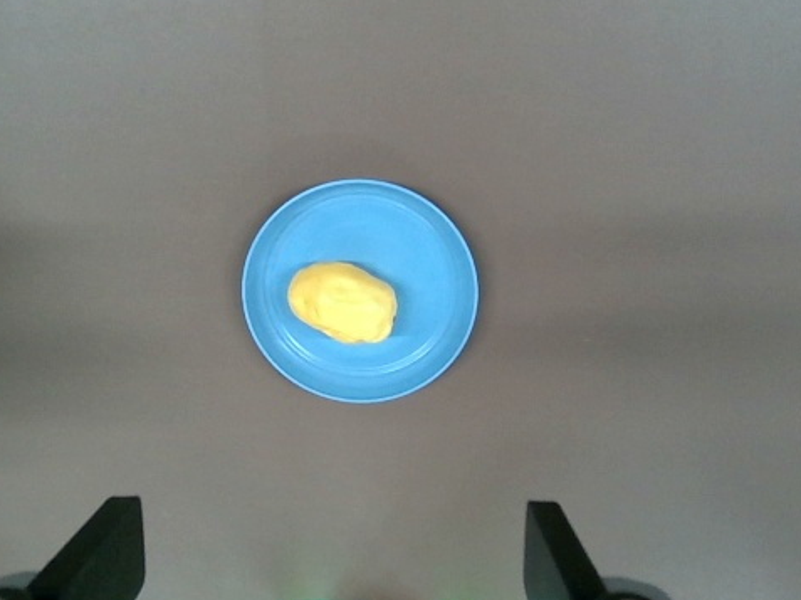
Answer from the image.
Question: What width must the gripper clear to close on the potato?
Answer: 2.4 inches

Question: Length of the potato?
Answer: 3.5 inches

